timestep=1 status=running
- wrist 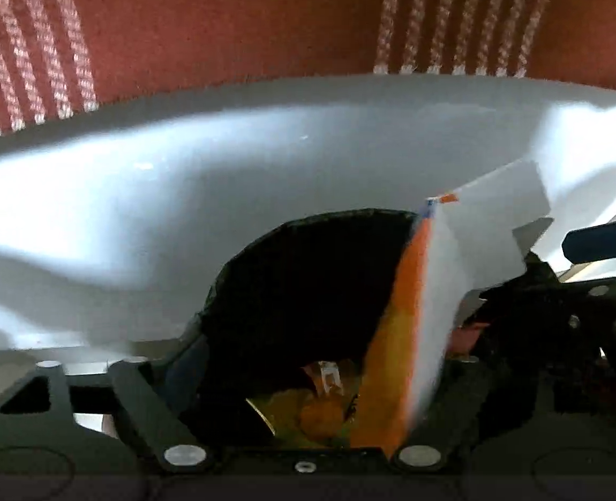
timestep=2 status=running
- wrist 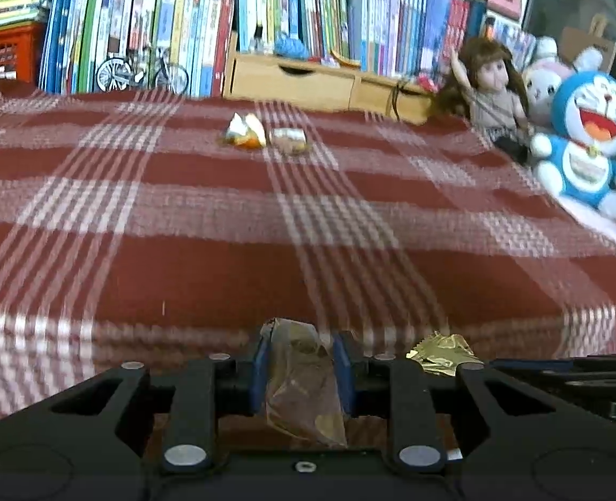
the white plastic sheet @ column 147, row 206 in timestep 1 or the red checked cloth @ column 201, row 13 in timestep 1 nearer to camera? The red checked cloth sits closer.
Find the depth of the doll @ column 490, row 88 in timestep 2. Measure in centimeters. 67 cm, roughly.
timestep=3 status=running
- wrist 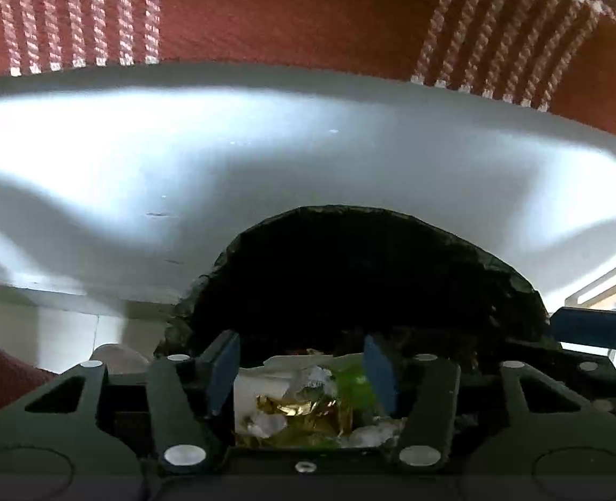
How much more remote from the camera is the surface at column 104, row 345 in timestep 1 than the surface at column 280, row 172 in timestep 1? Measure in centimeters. Around 25 cm, I think.
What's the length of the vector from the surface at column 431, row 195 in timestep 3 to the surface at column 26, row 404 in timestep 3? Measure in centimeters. roughly 34 cm
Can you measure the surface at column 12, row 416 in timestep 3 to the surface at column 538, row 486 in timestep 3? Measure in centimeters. roughly 10 cm
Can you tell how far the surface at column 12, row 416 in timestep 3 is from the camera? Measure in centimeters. Somewhere near 6 cm.
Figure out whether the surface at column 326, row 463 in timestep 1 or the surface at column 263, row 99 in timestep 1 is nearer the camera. The surface at column 326, row 463 in timestep 1 is closer.
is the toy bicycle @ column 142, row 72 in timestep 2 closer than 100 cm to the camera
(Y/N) Y
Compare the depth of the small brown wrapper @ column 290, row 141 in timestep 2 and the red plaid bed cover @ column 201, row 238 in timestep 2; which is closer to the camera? The red plaid bed cover is closest.
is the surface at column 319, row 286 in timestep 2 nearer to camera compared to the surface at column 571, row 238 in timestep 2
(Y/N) Y
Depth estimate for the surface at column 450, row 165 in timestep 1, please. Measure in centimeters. 32 cm, roughly.
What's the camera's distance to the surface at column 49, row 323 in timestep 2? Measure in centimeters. About 17 cm.
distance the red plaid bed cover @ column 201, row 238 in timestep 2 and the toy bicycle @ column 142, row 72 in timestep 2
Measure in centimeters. Close to 54 cm.
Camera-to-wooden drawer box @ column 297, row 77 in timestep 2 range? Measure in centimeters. It's roughly 70 cm from the lens.
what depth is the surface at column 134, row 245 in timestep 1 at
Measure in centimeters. About 34 cm.
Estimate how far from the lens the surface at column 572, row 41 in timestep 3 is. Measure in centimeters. It's about 15 cm away.
